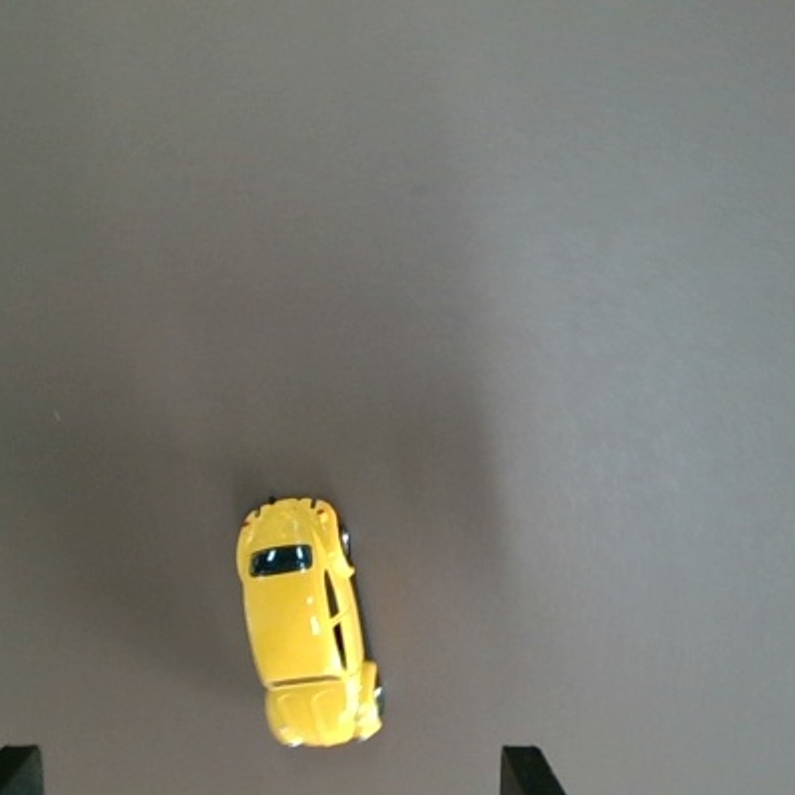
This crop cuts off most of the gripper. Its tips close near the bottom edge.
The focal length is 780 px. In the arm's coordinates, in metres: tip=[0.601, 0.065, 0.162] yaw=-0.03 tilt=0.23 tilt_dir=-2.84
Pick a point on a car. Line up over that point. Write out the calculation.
Car: at (309, 649)
Where the gripper would land: (384, 550)
Gap right in the image: about -0.023 m
Gap up in the image: about -0.030 m
Image right, in the arm's axes = (cos(yaw), sin(yaw)) = (cos(-0.03), sin(-0.03)) = (1.000, -0.030)
Image up, in the arm's axes = (-sin(yaw), cos(yaw)) = (0.030, 1.000)
Move = gap right * image right + gap up * image up = -0.023 * (1.000, -0.030) + (-0.030) * (0.030, 1.000) = (-0.024, -0.029) m
New position = tip + move = (0.601, 0.065) + (-0.024, -0.029) = (0.577, 0.036) m
Distance to move = sqrt((-0.024)^2 + (-0.029)^2) = 0.038 m
Lined up before the move (within 0.02 m)? 0.038 >= 0.02, so no
